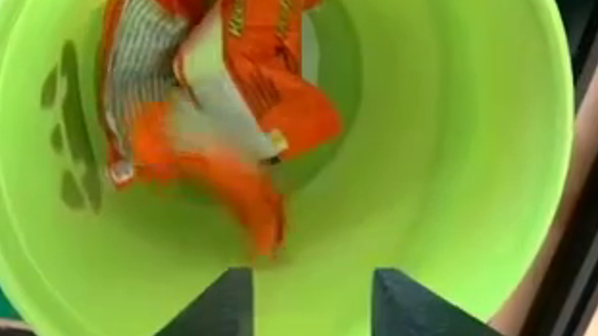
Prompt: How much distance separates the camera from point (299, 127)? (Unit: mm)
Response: 214 mm, roughly.

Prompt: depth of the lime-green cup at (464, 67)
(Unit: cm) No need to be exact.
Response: It's roughly 19 cm from the lens.

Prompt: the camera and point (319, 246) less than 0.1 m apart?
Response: Nope

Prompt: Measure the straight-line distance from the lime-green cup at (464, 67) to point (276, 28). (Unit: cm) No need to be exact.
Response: Best guess: 6 cm.

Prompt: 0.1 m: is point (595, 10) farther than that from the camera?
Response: Yep

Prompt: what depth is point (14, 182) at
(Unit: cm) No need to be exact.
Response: Roughly 15 cm from the viewpoint.

